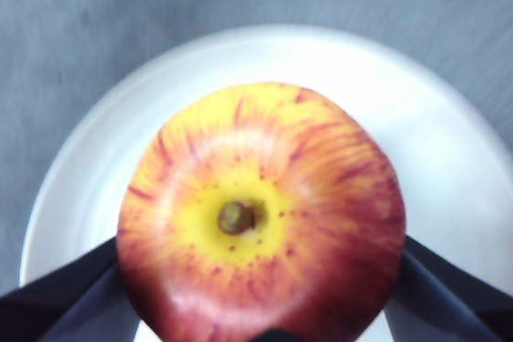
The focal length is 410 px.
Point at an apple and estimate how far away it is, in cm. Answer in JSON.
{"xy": [262, 222], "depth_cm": 8.9}
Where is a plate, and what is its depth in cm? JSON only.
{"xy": [470, 208], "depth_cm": 17.5}
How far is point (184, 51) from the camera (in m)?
0.192
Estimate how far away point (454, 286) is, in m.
0.096
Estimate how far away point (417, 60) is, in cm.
21.4
